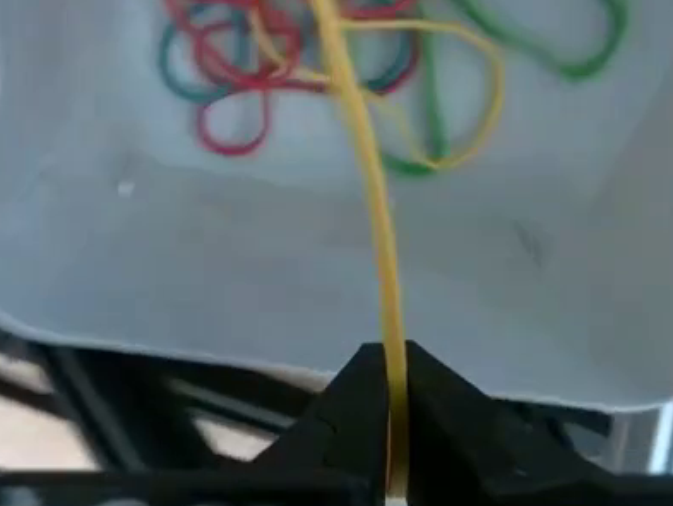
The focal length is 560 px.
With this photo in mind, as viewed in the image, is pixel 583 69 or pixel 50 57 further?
pixel 583 69

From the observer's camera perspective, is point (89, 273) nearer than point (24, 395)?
Yes

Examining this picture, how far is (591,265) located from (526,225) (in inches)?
1.13

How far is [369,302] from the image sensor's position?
16.7 centimetres

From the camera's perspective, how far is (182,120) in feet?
0.591

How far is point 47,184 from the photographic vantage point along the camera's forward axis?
14.9 centimetres

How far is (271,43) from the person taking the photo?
164 mm

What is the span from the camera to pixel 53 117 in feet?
0.489

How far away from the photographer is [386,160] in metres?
0.190

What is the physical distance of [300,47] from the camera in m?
0.164

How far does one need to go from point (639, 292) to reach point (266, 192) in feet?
0.408

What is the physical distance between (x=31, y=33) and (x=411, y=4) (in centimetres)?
10.0

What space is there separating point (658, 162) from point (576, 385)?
7.6cm

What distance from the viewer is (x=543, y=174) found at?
195 mm

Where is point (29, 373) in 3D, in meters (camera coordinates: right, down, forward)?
(-0.135, 0.053, 0.243)

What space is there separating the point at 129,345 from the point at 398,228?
102mm

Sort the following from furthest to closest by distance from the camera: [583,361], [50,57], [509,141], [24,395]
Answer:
1. [24,395]
2. [509,141]
3. [583,361]
4. [50,57]

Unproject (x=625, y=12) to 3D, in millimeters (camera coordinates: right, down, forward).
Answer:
(87, -72, 167)

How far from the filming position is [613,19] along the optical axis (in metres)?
0.168

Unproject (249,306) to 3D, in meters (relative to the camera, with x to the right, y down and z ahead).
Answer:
(-0.024, 0.015, 0.156)

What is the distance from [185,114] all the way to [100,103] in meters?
0.025

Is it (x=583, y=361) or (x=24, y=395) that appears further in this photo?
(x=24, y=395)

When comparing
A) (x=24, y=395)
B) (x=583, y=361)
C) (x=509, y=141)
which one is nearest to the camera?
(x=583, y=361)
